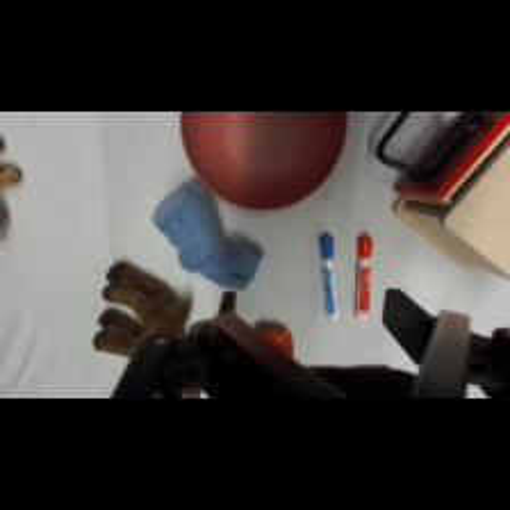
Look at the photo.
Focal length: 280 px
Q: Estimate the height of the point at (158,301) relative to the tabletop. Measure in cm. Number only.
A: 3.8
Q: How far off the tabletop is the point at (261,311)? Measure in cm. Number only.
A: 0.0
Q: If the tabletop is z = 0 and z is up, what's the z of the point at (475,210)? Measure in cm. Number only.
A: 10.3
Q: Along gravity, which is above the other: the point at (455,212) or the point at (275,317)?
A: point at (455,212)
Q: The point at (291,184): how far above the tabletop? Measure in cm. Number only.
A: 2.6
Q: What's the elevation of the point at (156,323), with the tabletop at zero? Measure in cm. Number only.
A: 4.9
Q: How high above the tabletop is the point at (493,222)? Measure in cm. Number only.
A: 10.4
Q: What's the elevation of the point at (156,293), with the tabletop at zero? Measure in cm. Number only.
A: 2.3
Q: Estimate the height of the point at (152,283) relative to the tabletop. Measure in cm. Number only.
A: 1.6
